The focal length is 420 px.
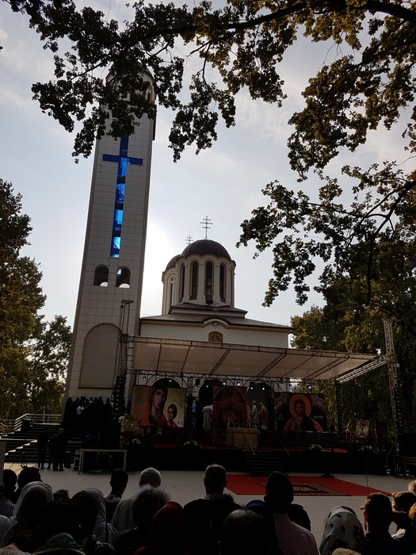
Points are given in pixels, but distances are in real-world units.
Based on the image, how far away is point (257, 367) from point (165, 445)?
7615mm

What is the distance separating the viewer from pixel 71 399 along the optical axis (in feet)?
72.5

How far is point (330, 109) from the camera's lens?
9.50 meters

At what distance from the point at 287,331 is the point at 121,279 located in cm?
1261

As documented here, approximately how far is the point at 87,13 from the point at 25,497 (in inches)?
283

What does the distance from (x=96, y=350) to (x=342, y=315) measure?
60.0ft

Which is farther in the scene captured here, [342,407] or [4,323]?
[342,407]

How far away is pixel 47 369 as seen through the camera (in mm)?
38781

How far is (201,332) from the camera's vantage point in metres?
29.5

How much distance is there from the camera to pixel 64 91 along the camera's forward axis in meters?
7.59

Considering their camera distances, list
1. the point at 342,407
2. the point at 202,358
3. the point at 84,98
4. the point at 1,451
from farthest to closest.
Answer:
the point at 342,407 > the point at 202,358 > the point at 84,98 > the point at 1,451

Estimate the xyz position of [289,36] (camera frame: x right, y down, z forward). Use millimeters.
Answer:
(1594, -4696, 8164)

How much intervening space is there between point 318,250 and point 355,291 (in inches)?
86.5

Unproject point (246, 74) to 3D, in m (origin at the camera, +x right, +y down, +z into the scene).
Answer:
(0.82, -4.27, 8.83)

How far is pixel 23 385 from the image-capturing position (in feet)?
113

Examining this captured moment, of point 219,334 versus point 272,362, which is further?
point 219,334

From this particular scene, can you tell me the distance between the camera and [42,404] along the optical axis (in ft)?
123

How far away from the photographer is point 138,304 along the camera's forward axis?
1062 inches

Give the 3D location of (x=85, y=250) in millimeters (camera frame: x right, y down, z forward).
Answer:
(-7962, -1784, 27281)

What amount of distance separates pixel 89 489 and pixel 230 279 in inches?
1310

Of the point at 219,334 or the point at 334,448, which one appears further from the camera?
the point at 219,334

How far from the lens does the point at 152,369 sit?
24.5 metres

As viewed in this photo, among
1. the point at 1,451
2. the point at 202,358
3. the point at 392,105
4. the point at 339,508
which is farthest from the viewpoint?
the point at 202,358
